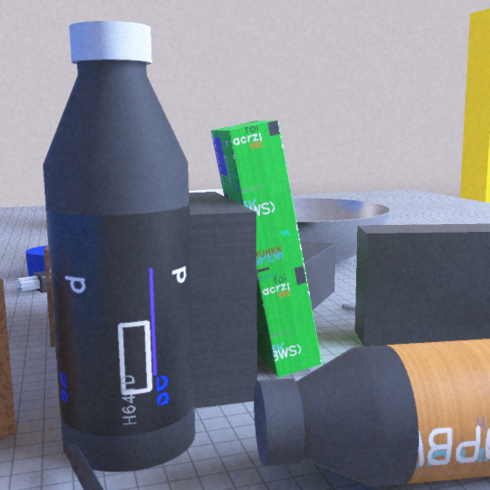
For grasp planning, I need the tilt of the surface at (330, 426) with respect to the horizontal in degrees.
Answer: 75°
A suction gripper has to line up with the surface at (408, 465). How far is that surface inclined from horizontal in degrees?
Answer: 73°
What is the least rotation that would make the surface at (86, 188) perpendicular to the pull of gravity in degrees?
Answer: 90°
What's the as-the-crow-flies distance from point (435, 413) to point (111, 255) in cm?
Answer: 12.4cm
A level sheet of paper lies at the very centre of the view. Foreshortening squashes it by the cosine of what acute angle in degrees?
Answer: 79°
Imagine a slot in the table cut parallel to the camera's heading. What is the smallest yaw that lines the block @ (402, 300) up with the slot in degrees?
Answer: 89°
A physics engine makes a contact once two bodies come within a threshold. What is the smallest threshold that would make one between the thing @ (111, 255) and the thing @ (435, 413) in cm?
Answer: 3.0cm
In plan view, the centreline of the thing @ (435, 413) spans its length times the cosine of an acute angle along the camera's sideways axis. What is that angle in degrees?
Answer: 8°
